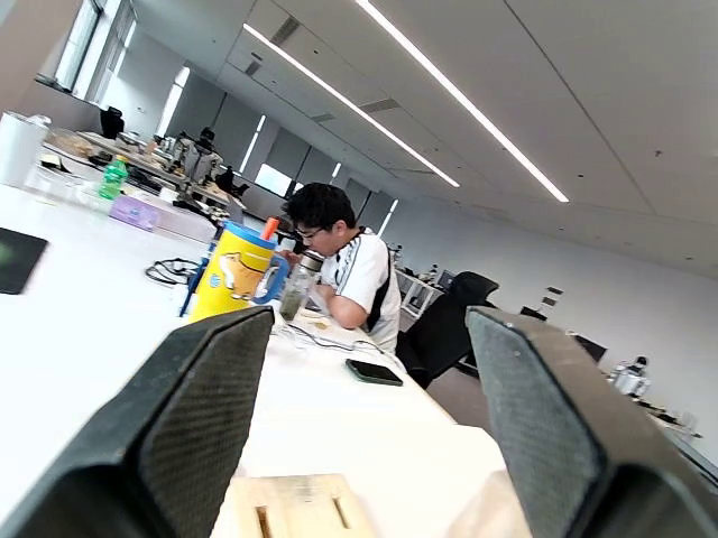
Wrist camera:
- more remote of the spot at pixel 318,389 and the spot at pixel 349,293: spot at pixel 349,293
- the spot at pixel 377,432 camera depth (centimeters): 56.5
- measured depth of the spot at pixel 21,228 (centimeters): 65.5
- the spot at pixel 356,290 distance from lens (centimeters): 106.7
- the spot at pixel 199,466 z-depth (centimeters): 6.3
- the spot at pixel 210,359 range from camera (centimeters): 6.7
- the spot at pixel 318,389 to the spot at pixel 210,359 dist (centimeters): 56.7
